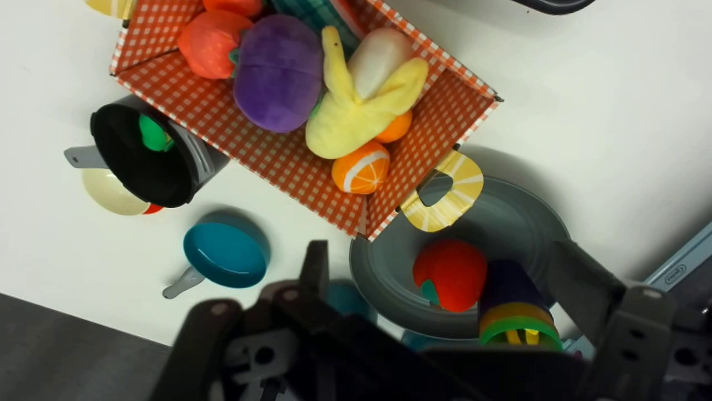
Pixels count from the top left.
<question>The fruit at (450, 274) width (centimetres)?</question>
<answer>7.8 centimetres.</answer>
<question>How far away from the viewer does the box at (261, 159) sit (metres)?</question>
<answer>0.372 metres.</answer>
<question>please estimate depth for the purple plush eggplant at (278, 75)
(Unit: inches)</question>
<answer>11.6 inches.</answer>
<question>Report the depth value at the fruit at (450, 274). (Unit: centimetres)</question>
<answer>43.5 centimetres.</answer>
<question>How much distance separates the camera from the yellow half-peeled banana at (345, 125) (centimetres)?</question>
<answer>32.4 centimetres.</answer>
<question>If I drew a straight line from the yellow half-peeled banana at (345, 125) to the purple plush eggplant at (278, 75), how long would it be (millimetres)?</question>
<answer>63 millimetres.</answer>
